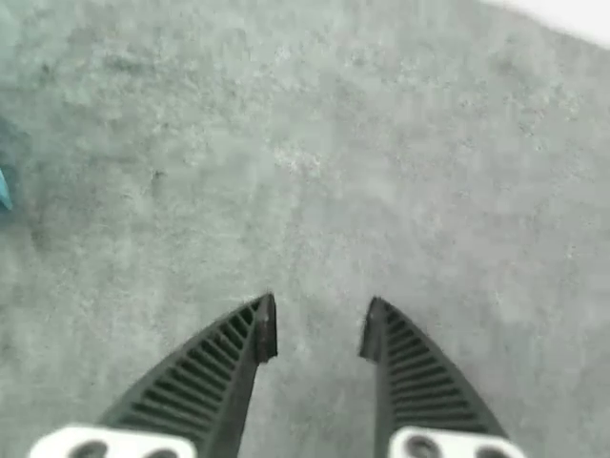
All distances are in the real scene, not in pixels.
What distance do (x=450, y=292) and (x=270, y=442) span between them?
0.11 metres

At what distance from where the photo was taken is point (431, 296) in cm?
20.8

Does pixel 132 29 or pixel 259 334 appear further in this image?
pixel 132 29

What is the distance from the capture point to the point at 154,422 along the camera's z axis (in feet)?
0.26

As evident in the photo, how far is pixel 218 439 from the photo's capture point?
3.15 inches

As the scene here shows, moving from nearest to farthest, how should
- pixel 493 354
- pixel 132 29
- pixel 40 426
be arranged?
pixel 40 426 < pixel 493 354 < pixel 132 29

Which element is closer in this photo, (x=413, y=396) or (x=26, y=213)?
(x=413, y=396)

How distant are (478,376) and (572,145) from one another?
0.17 metres

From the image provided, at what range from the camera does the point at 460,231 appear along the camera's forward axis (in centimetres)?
22.9

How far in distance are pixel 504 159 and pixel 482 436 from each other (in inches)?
8.55

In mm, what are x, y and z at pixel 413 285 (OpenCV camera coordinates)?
(49, 27, 209)

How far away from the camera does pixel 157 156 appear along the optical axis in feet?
0.72

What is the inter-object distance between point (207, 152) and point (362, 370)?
13.4cm

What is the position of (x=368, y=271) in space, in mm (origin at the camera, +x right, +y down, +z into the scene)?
(27, 20, 209)

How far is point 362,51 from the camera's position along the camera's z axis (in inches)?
11.24

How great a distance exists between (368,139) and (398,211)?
0.161ft

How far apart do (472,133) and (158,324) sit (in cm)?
20.9

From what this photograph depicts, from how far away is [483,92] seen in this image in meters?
0.29

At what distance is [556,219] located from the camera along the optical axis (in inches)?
9.62

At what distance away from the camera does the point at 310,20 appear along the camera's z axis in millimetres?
291

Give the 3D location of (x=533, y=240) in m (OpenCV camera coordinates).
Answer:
(0.120, 0.006, 0.235)

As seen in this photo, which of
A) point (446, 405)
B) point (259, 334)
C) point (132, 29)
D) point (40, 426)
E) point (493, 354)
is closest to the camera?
point (446, 405)

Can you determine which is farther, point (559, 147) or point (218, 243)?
point (559, 147)
